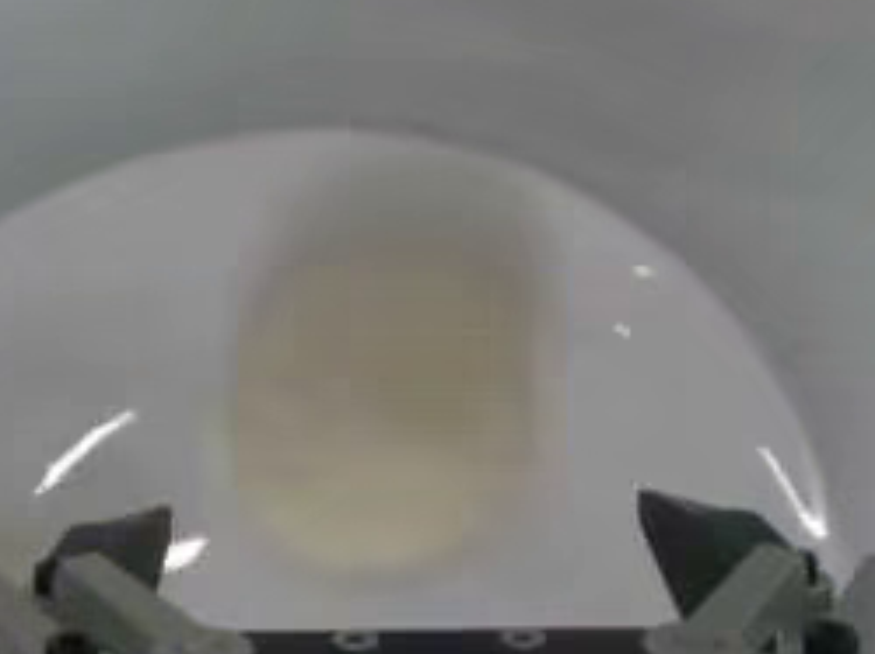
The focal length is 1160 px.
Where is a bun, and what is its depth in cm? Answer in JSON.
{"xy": [386, 407], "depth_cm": 30.9}
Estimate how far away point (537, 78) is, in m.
0.33
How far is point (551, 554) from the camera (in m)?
0.33
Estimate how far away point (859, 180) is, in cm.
36.3
